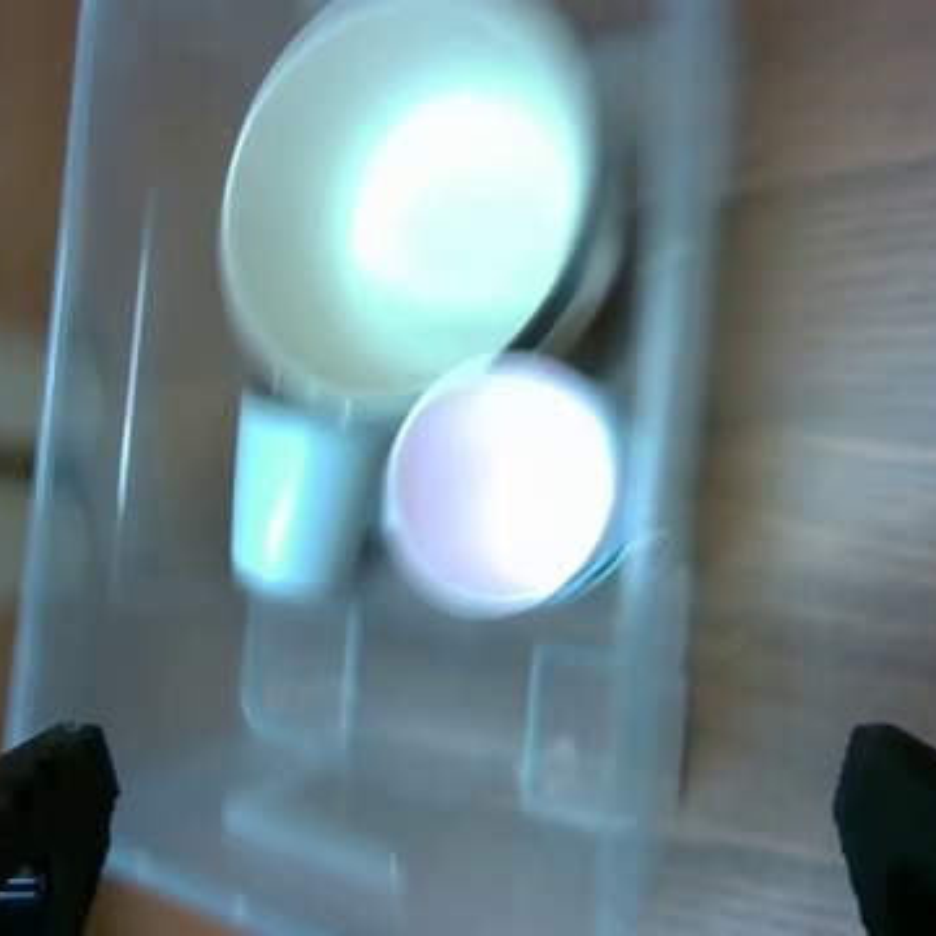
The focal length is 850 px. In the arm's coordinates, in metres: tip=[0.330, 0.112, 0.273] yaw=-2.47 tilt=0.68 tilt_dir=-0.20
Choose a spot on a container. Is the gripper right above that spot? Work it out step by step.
Container: at (399, 765)
Going straight down, the gripper lands at: (784, 594)
Offset right in the picture ≈ -0.186 m
Offset up in the picture ≈ -0.094 m
Picture right, in the arm's axes = (cos(yaw), sin(yaw)) = (cos(-2.47), sin(-2.47)) = (-0.783, -0.622)
Picture up, in the arm's axes = (-sin(yaw), cos(yaw)) = (0.622, -0.783)
Move = offset right × picture right + offset up × picture up = -0.186 × (-0.783, -0.622) + (-0.094) × (0.622, -0.783) = (0.087, 0.189) m
Target = tip + move = (0.330, 0.112) + (0.087, 0.189) = (0.417, 0.301) m
Distance to move = √(0.087² + 0.189²) = 0.208 m
Lined up (within 0.02 m)? 0.208 ≥ 0.02, so no
